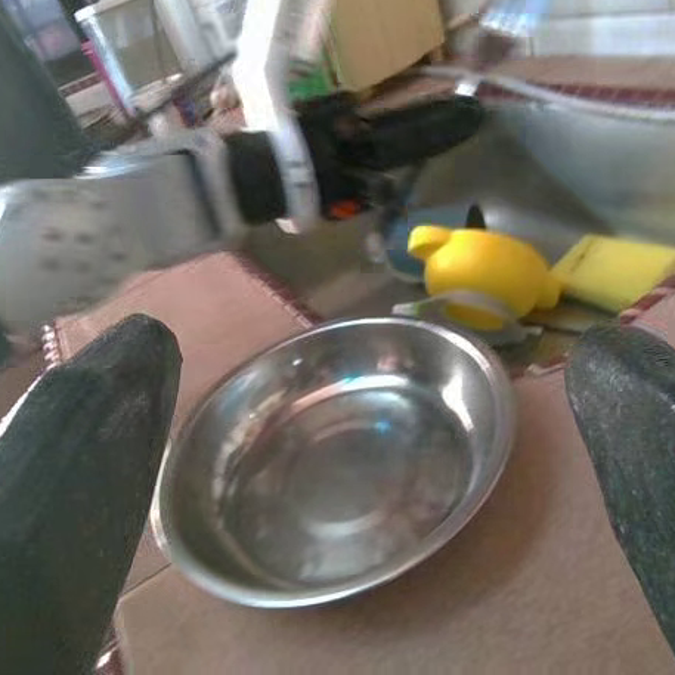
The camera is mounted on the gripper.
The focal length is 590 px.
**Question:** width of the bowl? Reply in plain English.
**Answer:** 145 mm or so.

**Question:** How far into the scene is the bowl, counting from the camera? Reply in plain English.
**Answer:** The bowl sits about 253 mm away.

